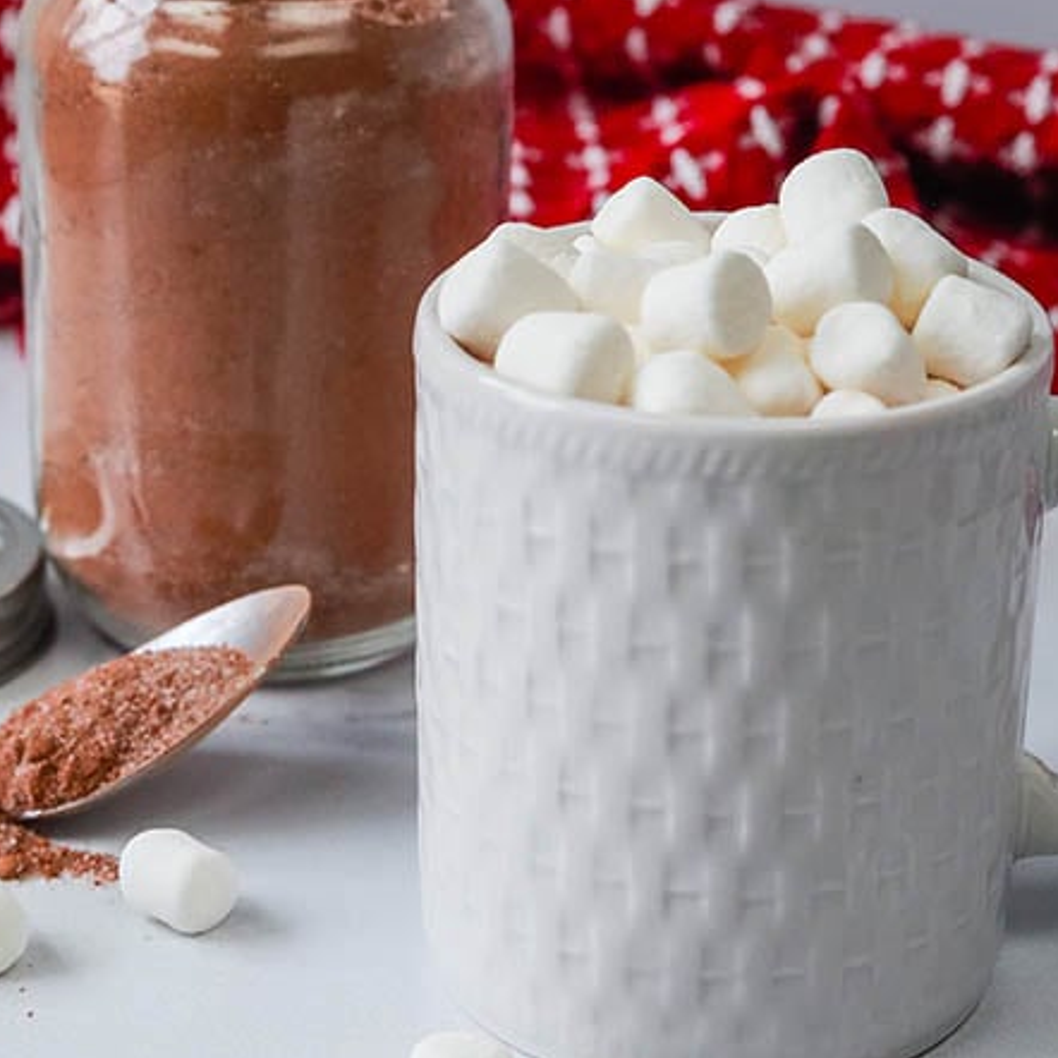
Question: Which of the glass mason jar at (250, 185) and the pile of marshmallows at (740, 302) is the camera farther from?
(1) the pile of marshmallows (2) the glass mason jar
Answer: 2

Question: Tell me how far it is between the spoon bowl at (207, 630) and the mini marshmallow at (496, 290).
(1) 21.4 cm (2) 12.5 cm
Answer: 2

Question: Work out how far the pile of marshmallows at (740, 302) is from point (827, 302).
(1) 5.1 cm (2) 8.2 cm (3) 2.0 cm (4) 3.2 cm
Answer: 3

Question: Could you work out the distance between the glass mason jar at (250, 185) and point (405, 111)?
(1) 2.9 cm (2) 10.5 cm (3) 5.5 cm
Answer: 1

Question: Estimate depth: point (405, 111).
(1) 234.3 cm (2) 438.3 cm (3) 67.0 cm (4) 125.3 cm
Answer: 3

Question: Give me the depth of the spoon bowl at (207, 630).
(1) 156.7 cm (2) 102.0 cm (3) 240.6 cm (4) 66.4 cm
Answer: 4

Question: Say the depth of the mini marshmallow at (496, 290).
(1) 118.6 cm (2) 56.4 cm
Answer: 2

